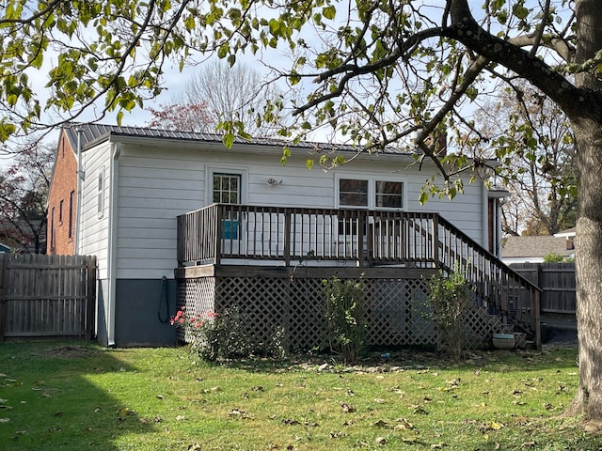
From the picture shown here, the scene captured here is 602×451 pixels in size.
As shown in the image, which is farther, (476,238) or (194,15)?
(476,238)

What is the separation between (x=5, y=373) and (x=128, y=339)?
3791 mm

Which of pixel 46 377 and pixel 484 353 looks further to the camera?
pixel 484 353

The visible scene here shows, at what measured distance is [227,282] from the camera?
11.9m

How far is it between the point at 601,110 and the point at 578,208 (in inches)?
35.8

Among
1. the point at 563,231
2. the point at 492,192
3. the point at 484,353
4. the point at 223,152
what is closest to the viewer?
the point at 484,353

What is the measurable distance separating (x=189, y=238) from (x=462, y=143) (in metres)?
5.93

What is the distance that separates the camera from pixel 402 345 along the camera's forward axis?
42.2 ft

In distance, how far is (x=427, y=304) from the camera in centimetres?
1206

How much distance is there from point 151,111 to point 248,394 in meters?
27.6

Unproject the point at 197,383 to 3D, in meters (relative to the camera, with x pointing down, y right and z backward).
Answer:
(2.05, -1.34, -9.23)

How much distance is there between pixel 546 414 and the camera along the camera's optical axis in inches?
284

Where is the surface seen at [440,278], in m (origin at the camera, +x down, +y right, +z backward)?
(0.92, 2.42, -12.36)

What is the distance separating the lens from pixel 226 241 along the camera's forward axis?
1436 centimetres

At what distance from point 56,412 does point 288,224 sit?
5885 mm

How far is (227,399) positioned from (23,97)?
4.34m

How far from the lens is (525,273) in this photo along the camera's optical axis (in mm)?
22438

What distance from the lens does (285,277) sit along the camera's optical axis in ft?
40.0

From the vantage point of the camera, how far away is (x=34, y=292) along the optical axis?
599 inches

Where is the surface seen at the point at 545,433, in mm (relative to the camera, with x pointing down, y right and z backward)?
(1772, 2076, -6070)

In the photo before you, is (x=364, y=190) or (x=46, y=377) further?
(x=364, y=190)

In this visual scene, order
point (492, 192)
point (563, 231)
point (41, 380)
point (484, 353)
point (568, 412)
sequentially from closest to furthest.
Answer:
point (568, 412) < point (41, 380) < point (484, 353) < point (492, 192) < point (563, 231)

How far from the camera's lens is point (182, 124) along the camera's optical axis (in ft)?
111
